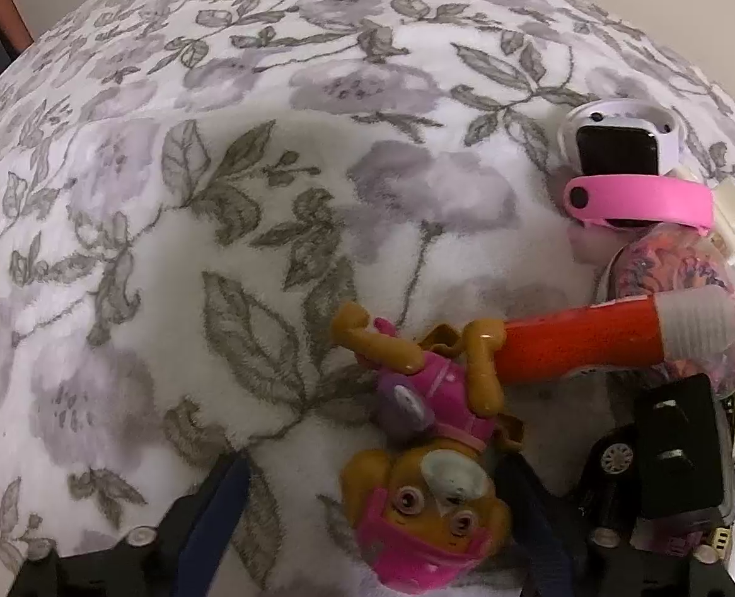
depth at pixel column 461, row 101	16.8 cm
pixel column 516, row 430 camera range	10.6 cm
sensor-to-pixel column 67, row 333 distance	12.7 cm
